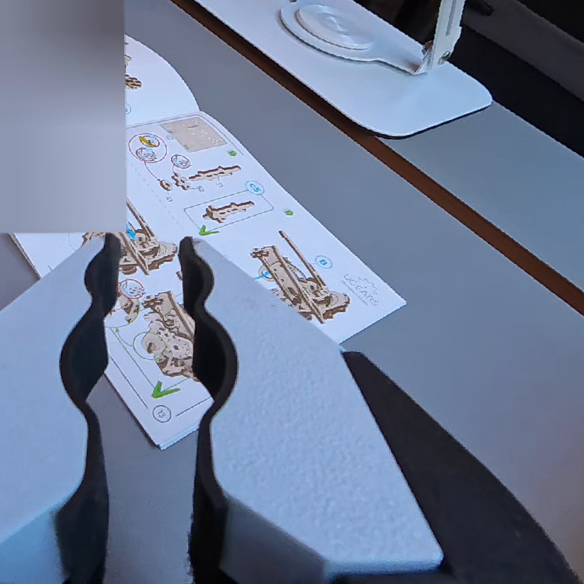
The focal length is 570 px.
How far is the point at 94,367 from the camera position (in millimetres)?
101

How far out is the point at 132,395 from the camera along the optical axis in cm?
18.6

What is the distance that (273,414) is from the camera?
0.084 meters

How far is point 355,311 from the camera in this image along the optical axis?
26.0 cm

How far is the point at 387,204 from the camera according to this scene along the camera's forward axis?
0.329 metres

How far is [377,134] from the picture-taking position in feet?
1.250
